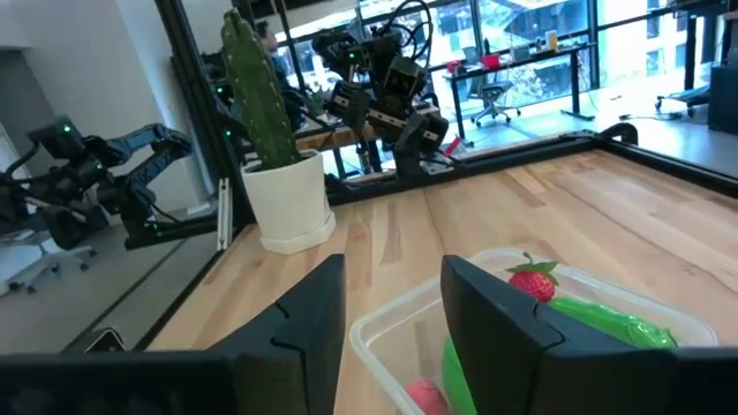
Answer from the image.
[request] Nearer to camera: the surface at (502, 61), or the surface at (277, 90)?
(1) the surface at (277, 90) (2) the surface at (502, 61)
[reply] 1
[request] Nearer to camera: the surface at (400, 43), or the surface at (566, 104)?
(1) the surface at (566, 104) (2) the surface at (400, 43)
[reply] 2
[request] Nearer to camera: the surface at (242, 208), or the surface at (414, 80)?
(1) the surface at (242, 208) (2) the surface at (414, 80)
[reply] 2
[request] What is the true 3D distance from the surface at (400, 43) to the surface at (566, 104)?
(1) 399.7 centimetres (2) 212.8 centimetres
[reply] 1
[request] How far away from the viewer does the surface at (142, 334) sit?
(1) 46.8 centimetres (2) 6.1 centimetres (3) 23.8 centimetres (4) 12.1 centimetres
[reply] 1
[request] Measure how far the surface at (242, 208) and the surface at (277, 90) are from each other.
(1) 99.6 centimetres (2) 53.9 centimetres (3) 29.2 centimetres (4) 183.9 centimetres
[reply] 3
